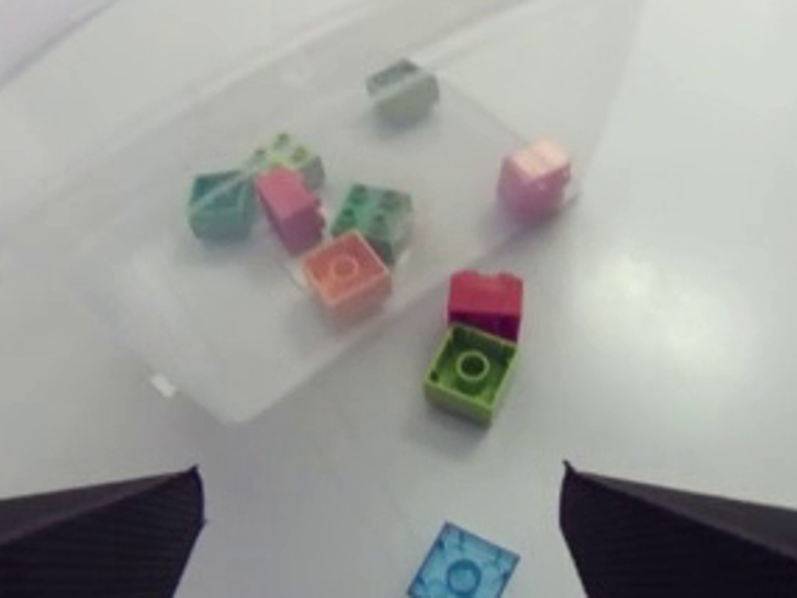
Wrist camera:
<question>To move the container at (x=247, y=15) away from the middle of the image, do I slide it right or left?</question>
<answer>left</answer>
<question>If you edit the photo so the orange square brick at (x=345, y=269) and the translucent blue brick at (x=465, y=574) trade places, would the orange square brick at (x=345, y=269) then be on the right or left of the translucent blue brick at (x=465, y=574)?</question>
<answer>right</answer>
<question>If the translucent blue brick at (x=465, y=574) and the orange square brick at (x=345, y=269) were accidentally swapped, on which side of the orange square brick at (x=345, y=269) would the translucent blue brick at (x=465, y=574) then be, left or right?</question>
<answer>left</answer>
